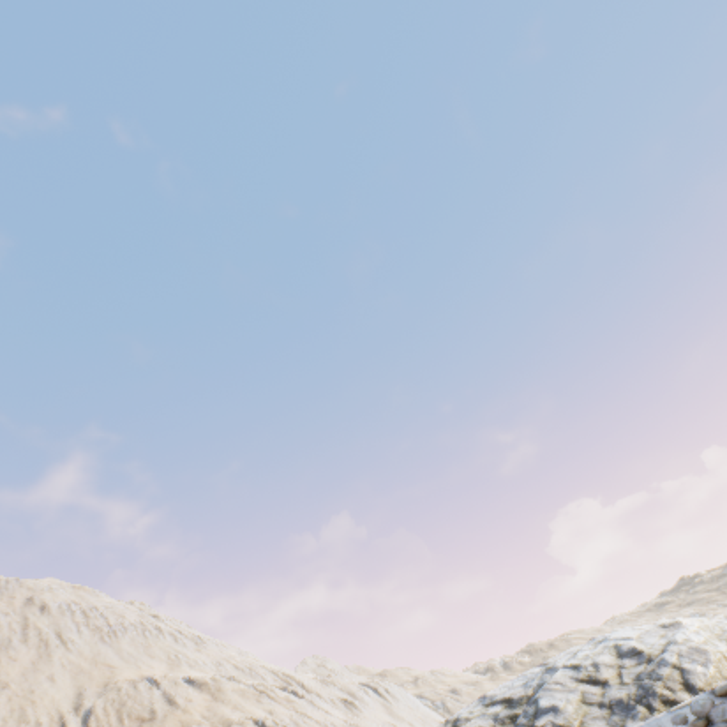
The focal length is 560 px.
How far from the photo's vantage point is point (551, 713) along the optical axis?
15.0 m

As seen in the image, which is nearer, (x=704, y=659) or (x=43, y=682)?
(x=704, y=659)

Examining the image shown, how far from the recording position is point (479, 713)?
61.5 ft

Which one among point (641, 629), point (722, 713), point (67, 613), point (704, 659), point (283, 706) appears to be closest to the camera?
point (722, 713)

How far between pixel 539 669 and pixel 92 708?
144 ft

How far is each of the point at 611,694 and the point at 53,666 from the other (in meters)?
60.7

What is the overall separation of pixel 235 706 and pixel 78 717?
13.1 meters

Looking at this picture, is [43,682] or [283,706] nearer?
[283,706]

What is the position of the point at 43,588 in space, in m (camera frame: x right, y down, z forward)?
(-43.16, 31.49, 77.16)

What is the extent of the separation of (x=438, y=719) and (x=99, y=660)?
4271cm

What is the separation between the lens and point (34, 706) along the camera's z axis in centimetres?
4814

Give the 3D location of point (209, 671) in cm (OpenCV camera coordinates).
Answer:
(-1785, 3678, 6443)

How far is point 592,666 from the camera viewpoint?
17427 millimetres

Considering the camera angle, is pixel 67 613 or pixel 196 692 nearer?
pixel 196 692

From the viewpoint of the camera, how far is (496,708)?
60.7 feet

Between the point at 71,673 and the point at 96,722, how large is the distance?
13.1 metres

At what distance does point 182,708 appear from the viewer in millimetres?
47375

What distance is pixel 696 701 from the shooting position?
804 centimetres

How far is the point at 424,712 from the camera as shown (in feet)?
235

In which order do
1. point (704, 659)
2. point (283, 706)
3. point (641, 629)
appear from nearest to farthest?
point (704, 659) < point (641, 629) < point (283, 706)

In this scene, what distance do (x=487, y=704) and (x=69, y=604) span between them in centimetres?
7062

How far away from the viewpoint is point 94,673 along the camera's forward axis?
56701 mm

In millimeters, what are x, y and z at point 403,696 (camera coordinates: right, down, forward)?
(5692, 46478, 73614)
